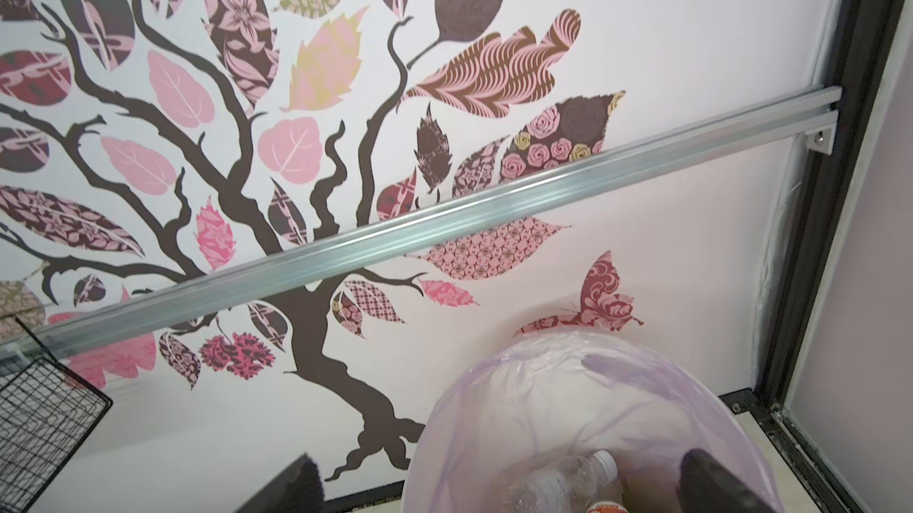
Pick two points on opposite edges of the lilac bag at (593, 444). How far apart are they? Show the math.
Actual span ~ 25.4 cm
Endpoints: (402, 507), (721, 402)
Apparent span = sqrt((721 - 402)**2 + (507 - 402)**2) = 336 px
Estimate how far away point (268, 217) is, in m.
0.387
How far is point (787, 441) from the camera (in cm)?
54.9
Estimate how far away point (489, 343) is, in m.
0.529
